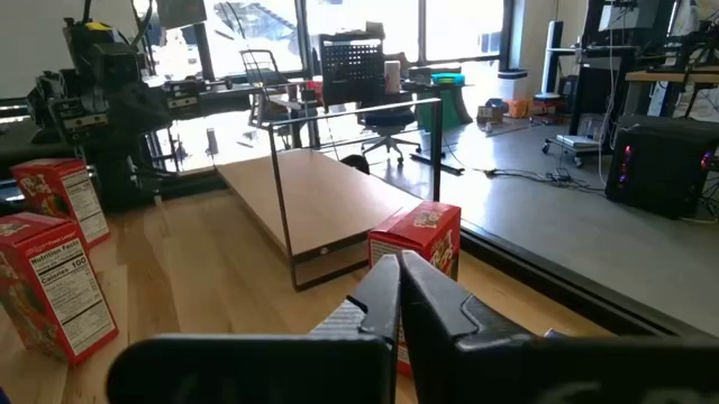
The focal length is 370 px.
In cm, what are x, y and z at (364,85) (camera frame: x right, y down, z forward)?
(-1.3, -80.9, 253.7)

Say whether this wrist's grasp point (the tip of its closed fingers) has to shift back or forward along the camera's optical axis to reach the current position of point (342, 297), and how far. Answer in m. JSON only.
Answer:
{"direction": "forward", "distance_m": 0.268}

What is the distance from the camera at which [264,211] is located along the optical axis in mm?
486

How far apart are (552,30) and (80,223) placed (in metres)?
5.226

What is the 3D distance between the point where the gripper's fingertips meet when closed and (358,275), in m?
0.312

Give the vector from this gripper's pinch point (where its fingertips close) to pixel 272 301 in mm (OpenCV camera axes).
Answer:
(-109, 85, 270)

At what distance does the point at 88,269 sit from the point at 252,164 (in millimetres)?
412

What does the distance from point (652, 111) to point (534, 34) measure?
90.29 inches

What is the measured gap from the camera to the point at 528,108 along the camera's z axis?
16.557 feet

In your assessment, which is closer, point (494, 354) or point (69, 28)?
point (494, 354)

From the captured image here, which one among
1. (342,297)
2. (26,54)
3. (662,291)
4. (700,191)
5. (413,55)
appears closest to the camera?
(342,297)

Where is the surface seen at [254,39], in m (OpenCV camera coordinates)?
(-1.079, -1.562, 3.490)

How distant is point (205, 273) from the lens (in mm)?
434

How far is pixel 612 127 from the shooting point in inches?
119.25

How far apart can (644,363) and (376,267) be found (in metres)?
0.062

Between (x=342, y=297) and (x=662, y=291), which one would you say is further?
(x=662, y=291)

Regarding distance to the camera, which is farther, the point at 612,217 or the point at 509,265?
the point at 612,217

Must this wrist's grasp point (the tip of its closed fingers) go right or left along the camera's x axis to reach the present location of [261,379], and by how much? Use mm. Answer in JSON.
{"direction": "left", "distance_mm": 21}

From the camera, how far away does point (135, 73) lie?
49.8 centimetres

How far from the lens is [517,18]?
186.20 inches

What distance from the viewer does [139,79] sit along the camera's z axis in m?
0.507

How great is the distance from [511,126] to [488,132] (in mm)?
487

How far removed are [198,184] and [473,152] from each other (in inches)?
135.57

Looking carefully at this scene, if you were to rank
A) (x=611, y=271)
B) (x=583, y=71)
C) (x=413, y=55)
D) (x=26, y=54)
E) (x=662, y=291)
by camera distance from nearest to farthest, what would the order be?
(x=662, y=291), (x=611, y=271), (x=26, y=54), (x=583, y=71), (x=413, y=55)

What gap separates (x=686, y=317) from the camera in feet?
4.866

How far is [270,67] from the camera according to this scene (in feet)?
11.808

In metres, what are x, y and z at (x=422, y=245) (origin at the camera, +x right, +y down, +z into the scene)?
(0.037, 0.028, 0.236)
